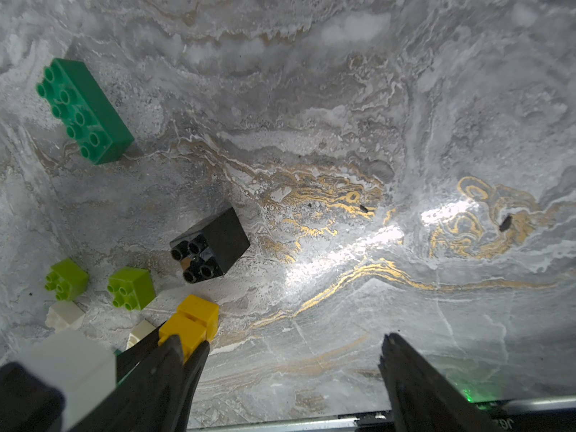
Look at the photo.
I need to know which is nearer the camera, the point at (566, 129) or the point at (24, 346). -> point at (566, 129)
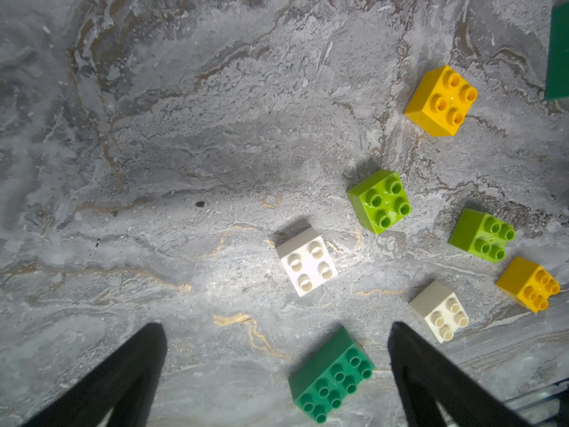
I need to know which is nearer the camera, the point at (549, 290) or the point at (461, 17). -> point at (461, 17)
